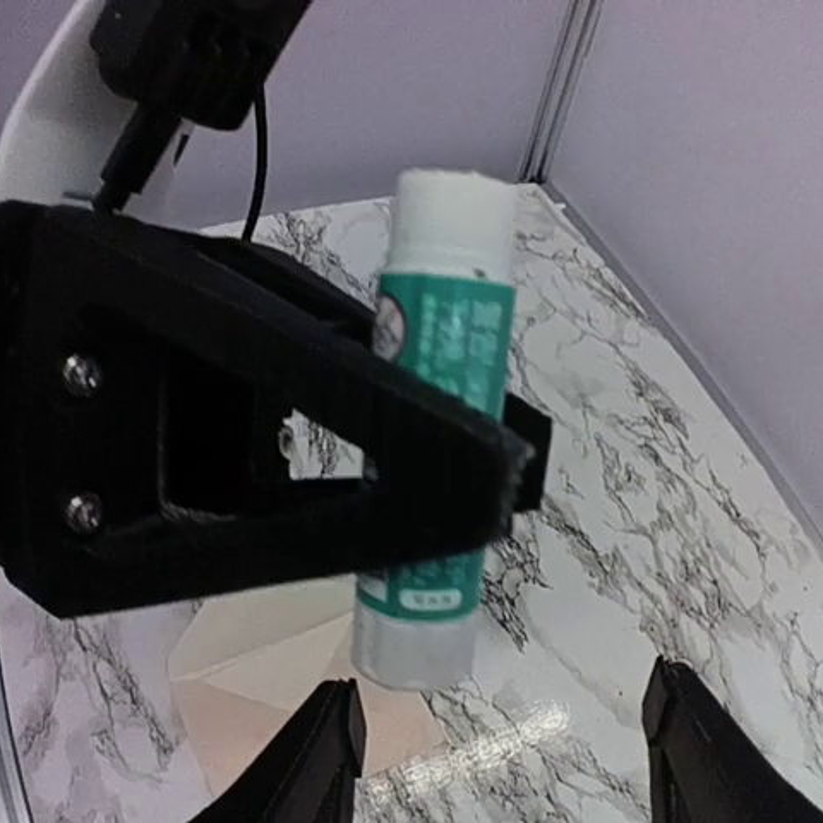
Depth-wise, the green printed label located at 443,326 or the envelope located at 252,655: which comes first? That would be the green printed label.
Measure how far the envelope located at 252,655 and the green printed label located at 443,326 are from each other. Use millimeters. Looks like 376mm.
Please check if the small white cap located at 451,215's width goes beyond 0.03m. no
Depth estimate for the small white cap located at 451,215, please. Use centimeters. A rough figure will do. Somewhere near 7cm.
